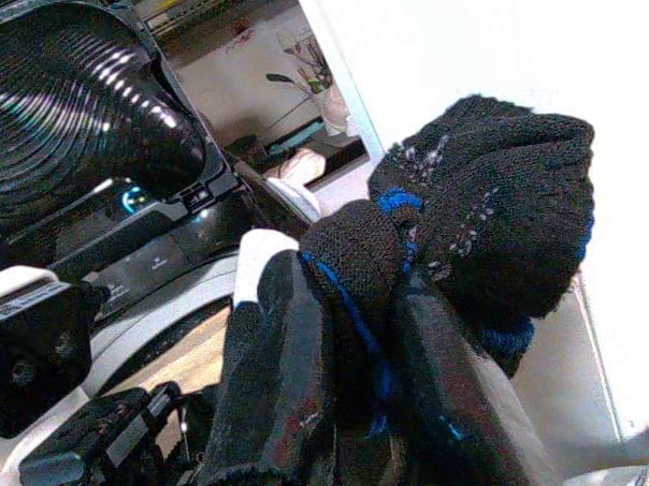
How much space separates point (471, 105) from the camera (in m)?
0.107

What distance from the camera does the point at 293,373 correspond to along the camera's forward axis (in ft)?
0.200

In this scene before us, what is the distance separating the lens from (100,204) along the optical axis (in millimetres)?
637

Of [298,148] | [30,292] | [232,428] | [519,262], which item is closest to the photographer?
[232,428]

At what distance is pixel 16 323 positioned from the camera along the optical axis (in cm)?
13.4

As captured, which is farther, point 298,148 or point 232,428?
point 298,148

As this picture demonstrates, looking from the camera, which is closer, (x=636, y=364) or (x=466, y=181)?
(x=466, y=181)

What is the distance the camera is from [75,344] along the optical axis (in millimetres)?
149

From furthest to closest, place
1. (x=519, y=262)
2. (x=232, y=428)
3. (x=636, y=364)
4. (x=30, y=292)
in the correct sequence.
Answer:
1. (x=636, y=364)
2. (x=30, y=292)
3. (x=519, y=262)
4. (x=232, y=428)

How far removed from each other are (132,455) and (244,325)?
0.104m

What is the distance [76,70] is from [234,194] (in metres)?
0.269

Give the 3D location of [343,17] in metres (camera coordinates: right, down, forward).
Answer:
(0.011, -0.134, 0.256)

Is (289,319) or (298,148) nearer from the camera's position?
(289,319)

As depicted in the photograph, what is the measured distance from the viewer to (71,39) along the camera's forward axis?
22.27 inches

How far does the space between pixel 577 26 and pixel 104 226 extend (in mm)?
651

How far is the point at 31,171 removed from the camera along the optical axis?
586mm

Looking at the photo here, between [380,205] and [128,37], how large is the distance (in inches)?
24.50

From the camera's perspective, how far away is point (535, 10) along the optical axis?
164mm

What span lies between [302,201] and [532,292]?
1.506 feet

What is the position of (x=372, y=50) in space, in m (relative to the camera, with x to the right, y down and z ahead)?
(0.029, -0.118, 0.265)

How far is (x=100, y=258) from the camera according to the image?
26.43 inches

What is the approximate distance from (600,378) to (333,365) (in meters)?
0.245

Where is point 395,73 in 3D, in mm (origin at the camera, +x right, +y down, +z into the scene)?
(43, -103, 263)
